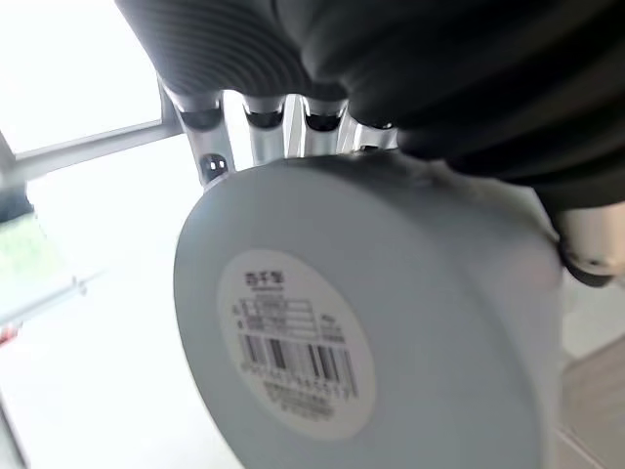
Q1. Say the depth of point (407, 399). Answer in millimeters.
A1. 66 mm

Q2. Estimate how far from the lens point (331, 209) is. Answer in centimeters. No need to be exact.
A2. 6 cm

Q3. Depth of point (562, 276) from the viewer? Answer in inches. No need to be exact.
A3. 3 in

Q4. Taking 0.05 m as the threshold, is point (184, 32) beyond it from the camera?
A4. Yes

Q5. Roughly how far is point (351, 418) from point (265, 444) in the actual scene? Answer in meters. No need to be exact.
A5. 0.04 m

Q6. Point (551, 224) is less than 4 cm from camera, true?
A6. No

